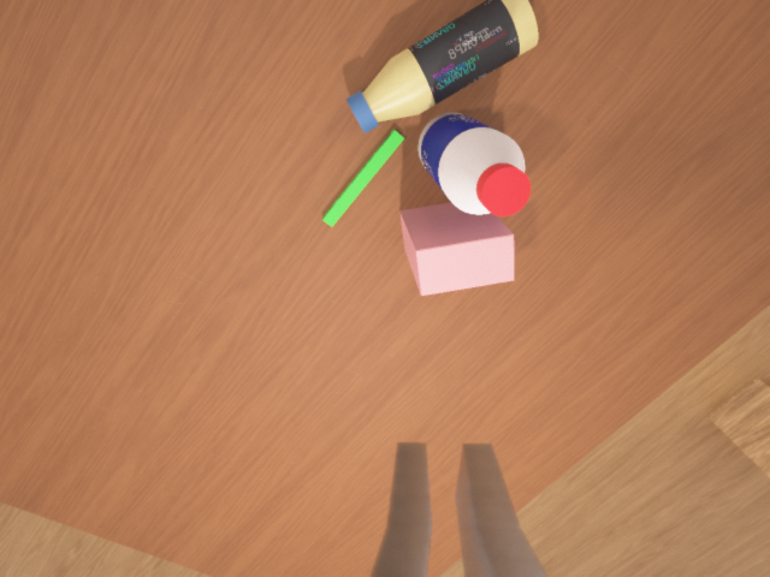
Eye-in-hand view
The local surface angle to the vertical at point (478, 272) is 90 deg.
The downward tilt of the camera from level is 63 deg.
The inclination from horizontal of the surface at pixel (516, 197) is 0 deg.
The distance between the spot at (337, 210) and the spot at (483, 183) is 180 millimetres.
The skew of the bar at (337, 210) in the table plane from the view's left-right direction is 50 deg.
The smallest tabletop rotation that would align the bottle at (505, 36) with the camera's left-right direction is 29 deg.
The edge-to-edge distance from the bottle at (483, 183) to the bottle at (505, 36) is 13 millimetres.
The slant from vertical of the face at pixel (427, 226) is 0 deg.
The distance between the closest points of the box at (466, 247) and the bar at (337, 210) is 41 millimetres.
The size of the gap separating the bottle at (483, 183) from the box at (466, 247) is 22 millimetres.
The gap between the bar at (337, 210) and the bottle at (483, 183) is 14 millimetres.
